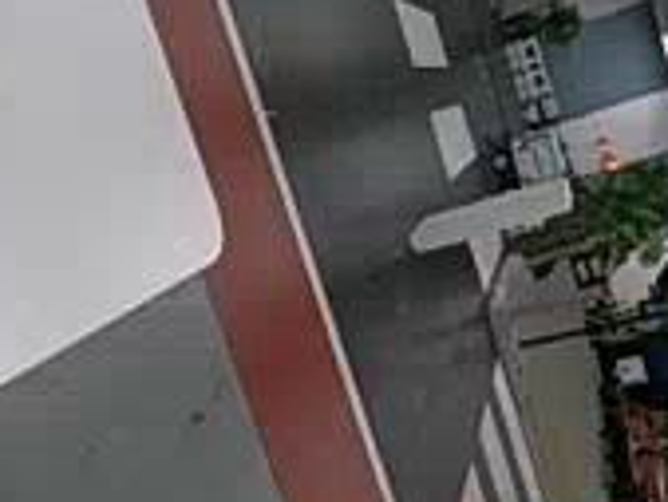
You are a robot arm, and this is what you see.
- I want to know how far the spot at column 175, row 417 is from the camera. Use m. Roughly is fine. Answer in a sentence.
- From the viewpoint of this photo, the spot at column 175, row 417 is 2.11 meters away.
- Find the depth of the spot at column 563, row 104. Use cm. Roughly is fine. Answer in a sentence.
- Seen from the camera, the spot at column 563, row 104 lies at a depth of 998 centimeters.
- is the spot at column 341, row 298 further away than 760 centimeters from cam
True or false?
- false
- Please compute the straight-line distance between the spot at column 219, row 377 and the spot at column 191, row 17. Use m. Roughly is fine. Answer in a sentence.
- In the real scene, the spot at column 219, row 377 and the spot at column 191, row 17 are separated by 1.26 meters, point to point.
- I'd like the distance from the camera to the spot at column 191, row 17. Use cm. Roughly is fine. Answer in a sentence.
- The depth of the spot at column 191, row 17 is 288 centimeters.
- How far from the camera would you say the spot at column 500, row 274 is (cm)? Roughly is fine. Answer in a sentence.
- The range from the camera to the spot at column 500, row 274 is 742 centimeters.
